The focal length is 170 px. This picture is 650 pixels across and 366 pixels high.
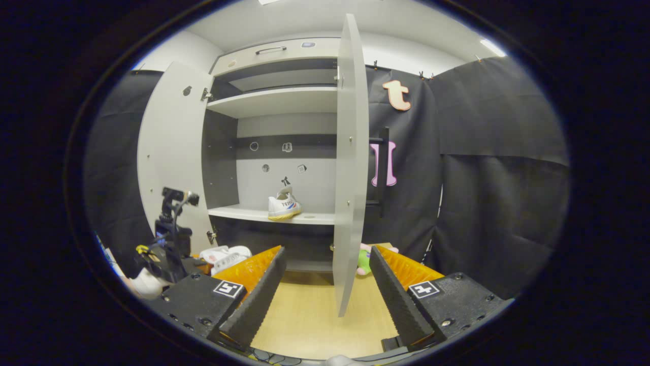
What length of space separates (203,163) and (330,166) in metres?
0.521

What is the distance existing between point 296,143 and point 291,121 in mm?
117

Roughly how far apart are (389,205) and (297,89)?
2.981ft

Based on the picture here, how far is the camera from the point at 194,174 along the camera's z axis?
1.335 ft

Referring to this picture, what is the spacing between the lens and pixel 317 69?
47.3 cm

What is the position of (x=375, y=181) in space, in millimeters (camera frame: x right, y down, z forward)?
(302, -37, 969)

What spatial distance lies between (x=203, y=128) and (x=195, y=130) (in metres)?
0.051

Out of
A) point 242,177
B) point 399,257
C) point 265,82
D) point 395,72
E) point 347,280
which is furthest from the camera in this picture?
point 395,72

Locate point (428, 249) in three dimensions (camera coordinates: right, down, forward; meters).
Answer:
(0.840, 0.581, 1.040)

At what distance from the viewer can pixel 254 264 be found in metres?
0.106

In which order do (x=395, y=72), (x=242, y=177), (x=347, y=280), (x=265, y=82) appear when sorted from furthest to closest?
1. (x=395, y=72)
2. (x=242, y=177)
3. (x=265, y=82)
4. (x=347, y=280)

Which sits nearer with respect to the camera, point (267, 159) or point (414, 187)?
point (267, 159)

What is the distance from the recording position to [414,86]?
2.730 feet

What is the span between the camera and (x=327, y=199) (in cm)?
73.2

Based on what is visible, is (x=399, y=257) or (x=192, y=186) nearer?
(x=399, y=257)

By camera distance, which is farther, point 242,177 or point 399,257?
point 242,177

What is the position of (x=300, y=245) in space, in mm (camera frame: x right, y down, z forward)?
(-111, 295, 675)

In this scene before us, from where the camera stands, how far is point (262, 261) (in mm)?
115

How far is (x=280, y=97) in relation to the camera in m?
0.443

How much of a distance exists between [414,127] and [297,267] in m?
1.099

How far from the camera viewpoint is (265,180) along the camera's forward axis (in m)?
0.722

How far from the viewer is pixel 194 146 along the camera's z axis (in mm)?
390

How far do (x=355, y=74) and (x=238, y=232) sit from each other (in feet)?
2.807
